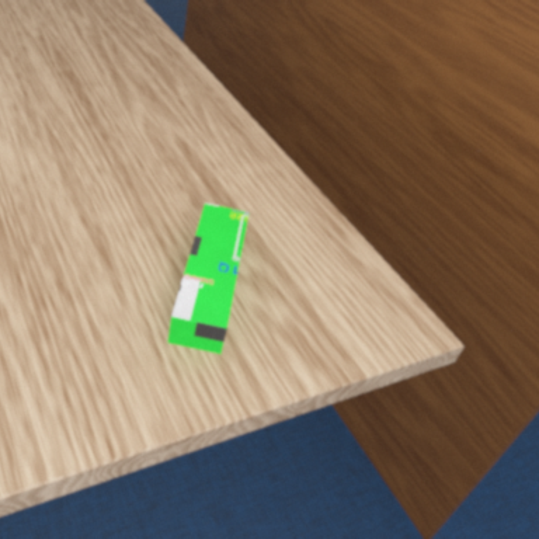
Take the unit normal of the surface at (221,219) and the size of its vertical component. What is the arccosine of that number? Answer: 0°
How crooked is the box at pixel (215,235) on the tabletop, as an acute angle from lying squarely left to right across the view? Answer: 85°
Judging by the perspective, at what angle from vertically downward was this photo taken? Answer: 50°
